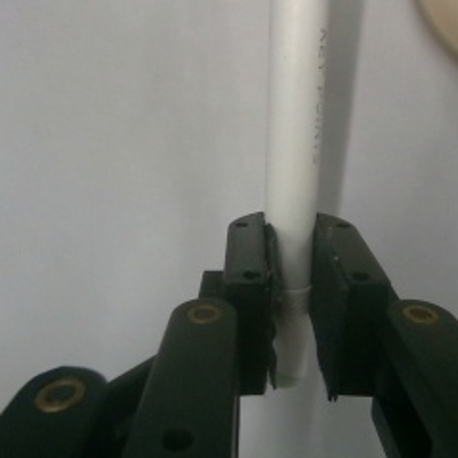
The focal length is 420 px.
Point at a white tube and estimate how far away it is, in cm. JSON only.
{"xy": [300, 191], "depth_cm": 8.2}
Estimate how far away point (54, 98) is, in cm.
14.6
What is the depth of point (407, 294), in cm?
14.4
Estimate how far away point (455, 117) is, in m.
0.153
